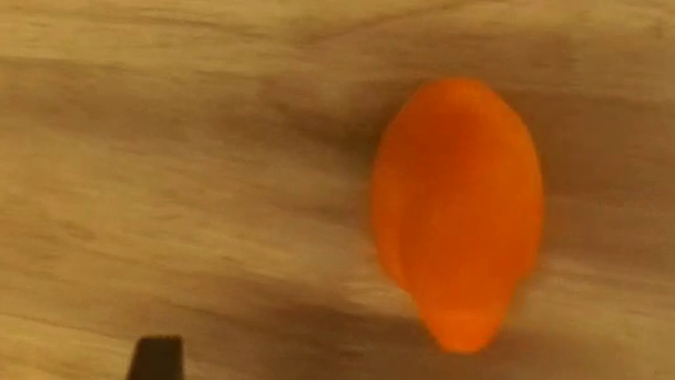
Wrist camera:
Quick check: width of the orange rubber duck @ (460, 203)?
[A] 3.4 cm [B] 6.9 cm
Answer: A
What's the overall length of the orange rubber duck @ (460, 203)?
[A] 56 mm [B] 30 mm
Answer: A
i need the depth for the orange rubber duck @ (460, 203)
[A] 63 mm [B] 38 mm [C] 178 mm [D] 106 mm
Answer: C
